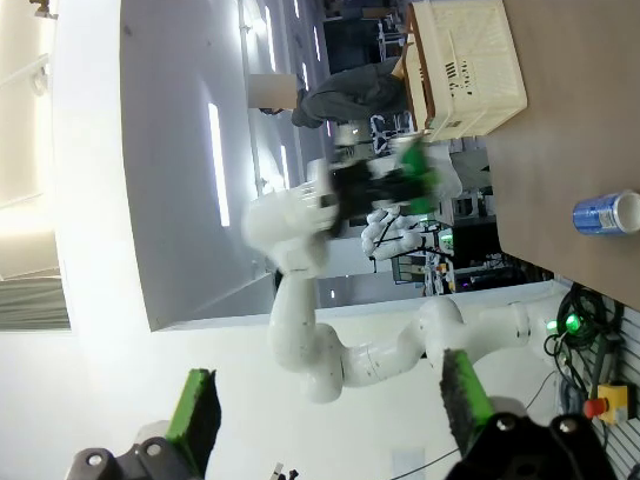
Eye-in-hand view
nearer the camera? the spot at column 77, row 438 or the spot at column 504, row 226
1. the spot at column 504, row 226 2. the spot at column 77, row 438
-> 1
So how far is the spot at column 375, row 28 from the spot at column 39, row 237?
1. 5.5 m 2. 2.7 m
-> 1
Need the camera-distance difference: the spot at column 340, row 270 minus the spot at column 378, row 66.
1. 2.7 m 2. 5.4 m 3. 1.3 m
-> 1
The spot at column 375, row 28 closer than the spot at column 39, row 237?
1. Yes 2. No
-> 2
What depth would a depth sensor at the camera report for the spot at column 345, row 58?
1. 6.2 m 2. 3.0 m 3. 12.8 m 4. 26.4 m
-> 1
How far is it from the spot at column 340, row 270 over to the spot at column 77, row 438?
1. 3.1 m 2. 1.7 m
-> 1
